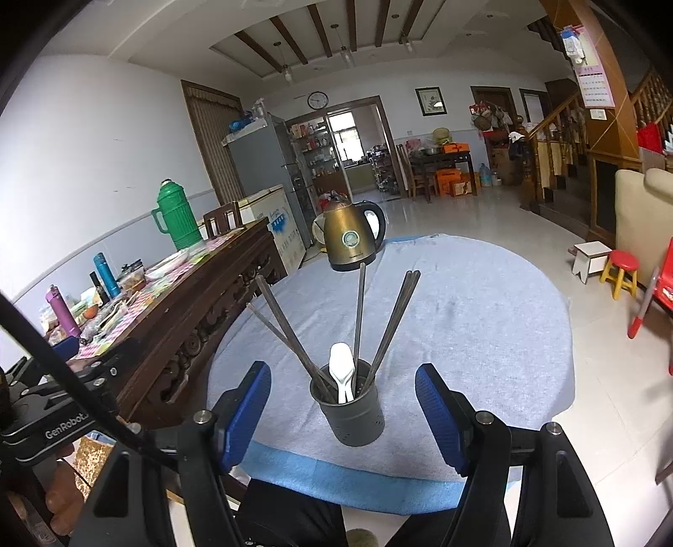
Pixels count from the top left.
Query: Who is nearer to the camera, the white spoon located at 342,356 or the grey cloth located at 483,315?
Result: The white spoon
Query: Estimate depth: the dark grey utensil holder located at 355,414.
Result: Around 0.28m
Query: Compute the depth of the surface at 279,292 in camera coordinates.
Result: Around 0.83m
